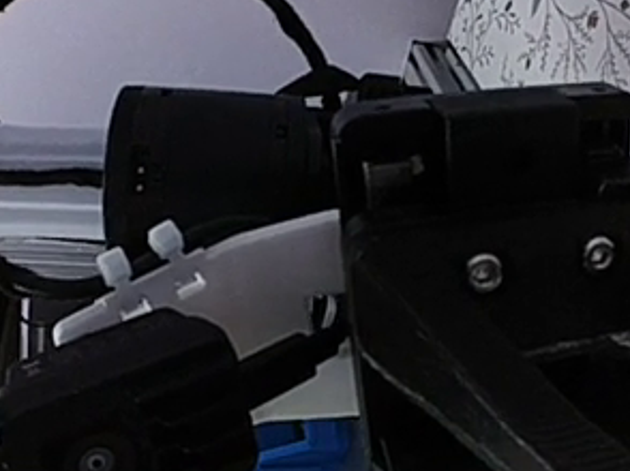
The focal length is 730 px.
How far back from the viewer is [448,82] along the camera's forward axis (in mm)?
603

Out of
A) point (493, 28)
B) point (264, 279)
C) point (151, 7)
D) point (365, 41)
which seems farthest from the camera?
point (365, 41)

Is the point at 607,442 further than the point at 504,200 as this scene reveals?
No

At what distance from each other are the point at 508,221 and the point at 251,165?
0.326 ft

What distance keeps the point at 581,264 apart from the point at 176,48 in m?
0.601

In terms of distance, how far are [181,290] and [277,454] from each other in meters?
0.677

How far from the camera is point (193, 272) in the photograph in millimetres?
150

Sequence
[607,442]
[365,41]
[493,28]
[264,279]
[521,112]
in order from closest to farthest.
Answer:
[607,442], [521,112], [264,279], [493,28], [365,41]

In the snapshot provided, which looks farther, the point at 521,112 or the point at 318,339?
the point at 318,339

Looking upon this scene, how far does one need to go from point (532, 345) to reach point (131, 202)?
127 millimetres

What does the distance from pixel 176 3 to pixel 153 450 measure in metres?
0.572

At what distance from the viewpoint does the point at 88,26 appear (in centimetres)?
64.1

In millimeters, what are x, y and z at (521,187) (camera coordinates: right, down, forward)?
(39, -10, 136)

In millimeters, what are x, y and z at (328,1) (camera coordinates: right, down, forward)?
(10, -218, 658)

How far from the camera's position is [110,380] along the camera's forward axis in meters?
0.126

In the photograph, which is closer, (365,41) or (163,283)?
(163,283)

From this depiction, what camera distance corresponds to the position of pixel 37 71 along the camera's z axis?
663 mm

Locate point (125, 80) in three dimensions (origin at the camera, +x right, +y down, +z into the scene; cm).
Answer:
(-18.2, -15.0, 67.9)

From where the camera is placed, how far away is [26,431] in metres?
0.121

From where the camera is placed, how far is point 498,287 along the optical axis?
12.1cm

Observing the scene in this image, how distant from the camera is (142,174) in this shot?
0.676 feet

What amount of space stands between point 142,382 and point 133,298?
0.078 ft

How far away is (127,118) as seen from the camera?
20.6 centimetres
